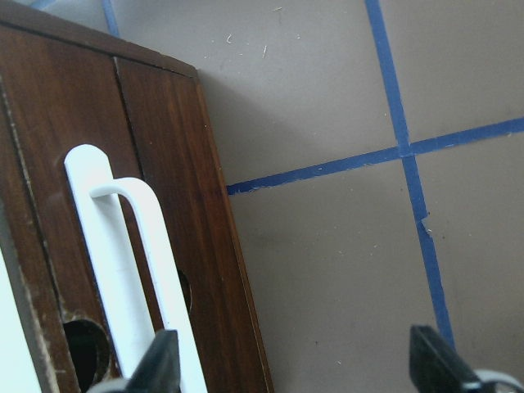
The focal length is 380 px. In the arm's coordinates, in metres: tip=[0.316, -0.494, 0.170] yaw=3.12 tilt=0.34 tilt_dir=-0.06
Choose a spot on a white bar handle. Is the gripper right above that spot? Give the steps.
White bar handle: pixel (95, 188)
Spot straight below the gripper: (346, 248)
Error right in the picture ≈ -0.101 m
Error up in the picture ≈ 0.062 m
Picture right, in the arm's axes = (cos(yaw), sin(yaw)) = (cos(3.12), sin(3.12)) = (-1.000, 0.022)
Picture up, in the arm's axes = (-sin(yaw), cos(yaw)) = (-0.022, -1.000)
Move = error right × picture right + error up × picture up = -0.101 × (-1.000, 0.022) + 0.062 × (-0.022, -1.000) = (0.100, -0.064) m
Goal = tip + move = (0.316, -0.494) + (0.100, -0.064) = (0.416, -0.558) m
Length of the move = √(0.100² + (-0.064)²) = 0.119 m
Lined up (within 0.02 m)? 0.119 ≥ 0.02, so no
